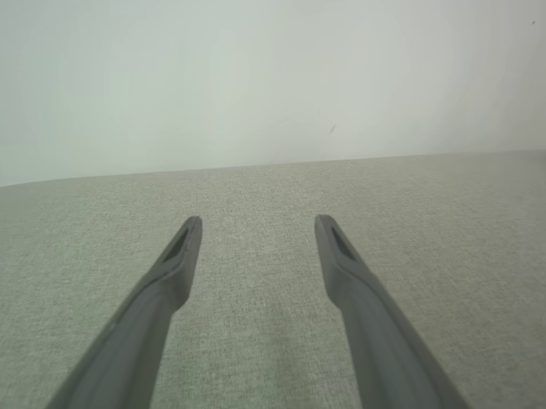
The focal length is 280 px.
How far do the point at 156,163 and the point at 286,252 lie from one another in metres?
0.391

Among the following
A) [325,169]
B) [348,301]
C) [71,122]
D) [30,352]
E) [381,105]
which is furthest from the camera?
[381,105]

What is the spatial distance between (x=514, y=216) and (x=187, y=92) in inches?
18.34

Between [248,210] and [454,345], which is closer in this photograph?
[454,345]

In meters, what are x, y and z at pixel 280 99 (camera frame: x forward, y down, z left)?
(0.502, -0.188, -0.013)

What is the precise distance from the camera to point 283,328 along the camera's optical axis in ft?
0.515

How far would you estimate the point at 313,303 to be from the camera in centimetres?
17.2

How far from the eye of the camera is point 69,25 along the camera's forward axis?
1.259 ft

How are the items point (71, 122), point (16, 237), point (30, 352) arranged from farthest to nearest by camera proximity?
1. point (71, 122)
2. point (16, 237)
3. point (30, 352)

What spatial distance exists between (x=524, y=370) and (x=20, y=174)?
26.90 inches

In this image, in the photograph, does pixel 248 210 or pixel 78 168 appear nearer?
pixel 248 210

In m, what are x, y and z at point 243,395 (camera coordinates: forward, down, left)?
(0.127, 0.093, 0.014)

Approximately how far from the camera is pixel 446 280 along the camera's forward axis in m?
0.192

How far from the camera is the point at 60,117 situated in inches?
17.13

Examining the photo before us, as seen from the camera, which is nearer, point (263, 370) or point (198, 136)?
point (263, 370)

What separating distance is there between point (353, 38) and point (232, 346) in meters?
0.515

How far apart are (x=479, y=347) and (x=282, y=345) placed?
111 mm

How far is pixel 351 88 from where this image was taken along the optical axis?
1.709ft

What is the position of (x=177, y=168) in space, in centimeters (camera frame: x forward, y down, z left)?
(51.9, -6.8, 18.2)

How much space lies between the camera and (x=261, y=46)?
457mm

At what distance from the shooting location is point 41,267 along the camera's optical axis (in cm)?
19.1

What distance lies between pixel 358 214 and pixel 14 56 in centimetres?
53.7

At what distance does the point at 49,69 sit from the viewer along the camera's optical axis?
0.401m
